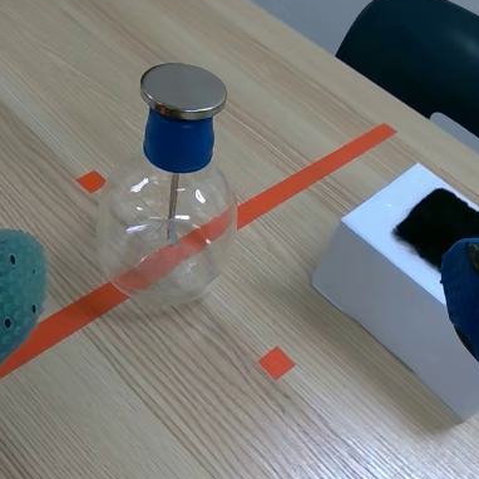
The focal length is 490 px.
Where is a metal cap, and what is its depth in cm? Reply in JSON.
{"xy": [182, 92], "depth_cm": 26.4}
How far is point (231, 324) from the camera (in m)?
0.36
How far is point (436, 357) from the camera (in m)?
0.35
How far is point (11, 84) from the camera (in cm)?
46.5
